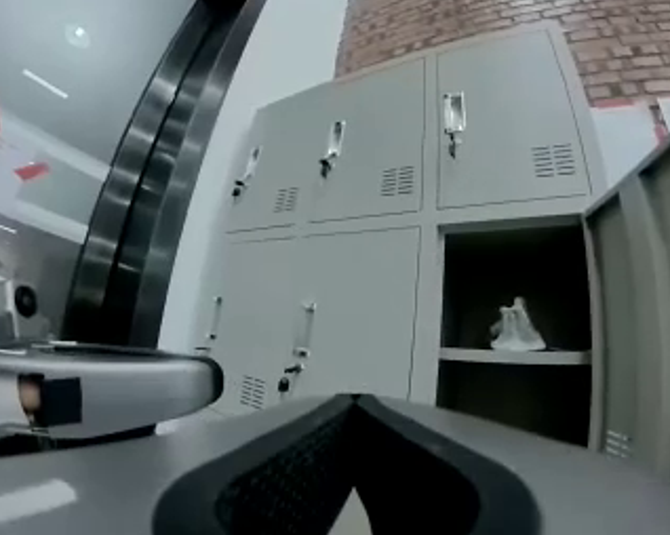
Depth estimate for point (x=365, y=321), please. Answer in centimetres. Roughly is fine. 56
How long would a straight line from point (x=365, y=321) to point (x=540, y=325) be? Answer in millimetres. 460
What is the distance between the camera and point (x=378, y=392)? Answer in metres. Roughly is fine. 0.51
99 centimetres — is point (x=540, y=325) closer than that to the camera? Yes.
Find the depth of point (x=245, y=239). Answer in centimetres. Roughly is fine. 80
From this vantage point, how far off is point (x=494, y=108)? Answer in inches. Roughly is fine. 21
